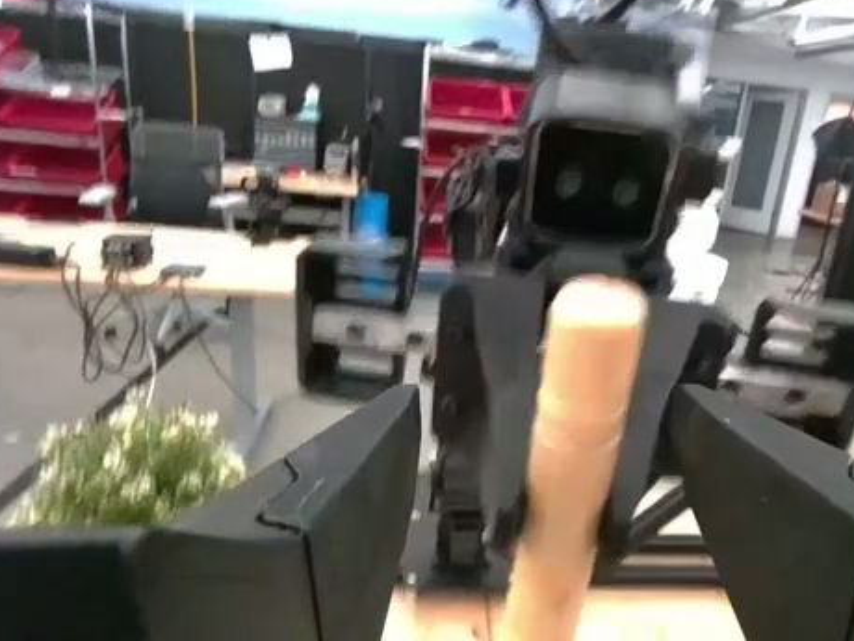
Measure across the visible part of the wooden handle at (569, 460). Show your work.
True size ≈ 1.6 cm
Edges: (529, 454), (613, 467)
Size in pixels = √((613 - 529)² + (467 - 454)²) = 85 px
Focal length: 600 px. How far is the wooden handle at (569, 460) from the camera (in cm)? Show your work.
Distance = focal length · true size / size in pixels = 600 · 1.6 / 85 = 11.3 cm
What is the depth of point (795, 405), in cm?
19.2
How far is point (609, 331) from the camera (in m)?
0.10
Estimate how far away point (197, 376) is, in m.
2.92
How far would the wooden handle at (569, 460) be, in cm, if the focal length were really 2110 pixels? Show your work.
Distance = focal length · true size / size in pixels = 2110 · 1.6 / 85 = 39.7 cm
